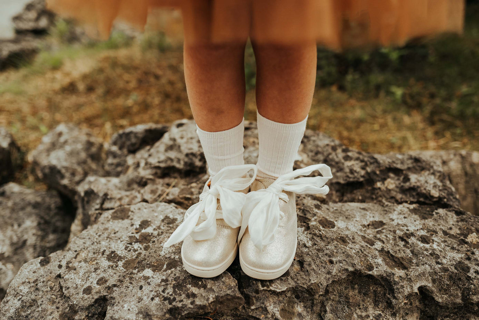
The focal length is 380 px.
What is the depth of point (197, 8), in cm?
34.8
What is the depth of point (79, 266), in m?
0.476
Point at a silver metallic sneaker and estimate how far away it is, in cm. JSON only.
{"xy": [275, 221], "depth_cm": 43.8}
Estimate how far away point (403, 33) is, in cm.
31.2
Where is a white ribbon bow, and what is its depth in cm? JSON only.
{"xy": [209, 204], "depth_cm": 45.0}
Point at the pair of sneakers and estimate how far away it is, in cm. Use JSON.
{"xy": [246, 221], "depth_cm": 45.8}
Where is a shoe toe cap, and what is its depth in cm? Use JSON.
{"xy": [209, 248], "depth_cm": 43.5}
